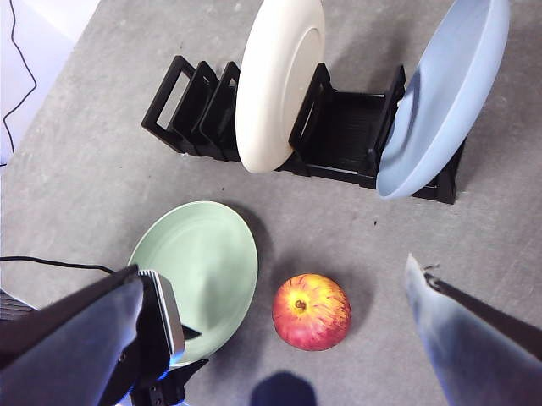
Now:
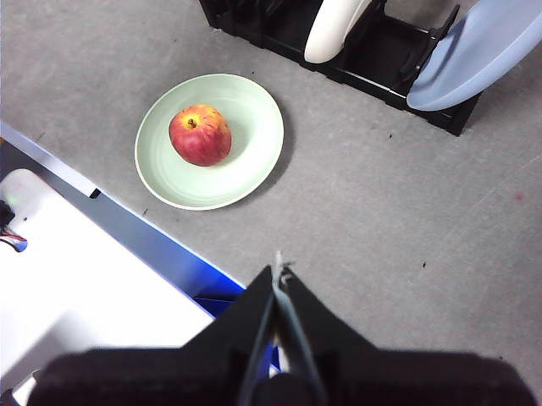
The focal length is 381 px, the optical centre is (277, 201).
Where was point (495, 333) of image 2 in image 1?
out of view
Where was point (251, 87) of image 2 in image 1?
[218, 209]
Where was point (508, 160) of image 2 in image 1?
[523, 219]
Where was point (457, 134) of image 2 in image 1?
[451, 202]
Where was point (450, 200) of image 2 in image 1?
[465, 289]
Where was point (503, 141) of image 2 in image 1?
[510, 196]
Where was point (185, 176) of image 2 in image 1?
hidden
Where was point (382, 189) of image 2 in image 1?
[380, 291]
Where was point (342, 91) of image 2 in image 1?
[313, 184]
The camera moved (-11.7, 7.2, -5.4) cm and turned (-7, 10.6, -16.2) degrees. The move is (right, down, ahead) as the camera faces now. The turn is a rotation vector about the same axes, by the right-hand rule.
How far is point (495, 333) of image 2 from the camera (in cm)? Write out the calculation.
In image 1: out of view, so can't triangulate
Estimated depth ≈ 38.8 cm
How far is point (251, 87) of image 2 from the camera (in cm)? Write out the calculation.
In image 1: (218, 209)
Lens distortion: small
Without the rotation = (218, 209) rotated by (7, -10.6, 16.2) degrees = (150, 134)
Disparity in x = 150 - 251 = -101 px
Pixels from centre = 150 - 277 = -127 px
Depth = (focal length * move right - pixels from centre * move ahead) / disparity = (381 * (-11.7) - (-127) * (-5.4)) / (-101) = (-4457.7 - 685.8) / (-101) = -5143.5 / (-101) = 50.9 cm
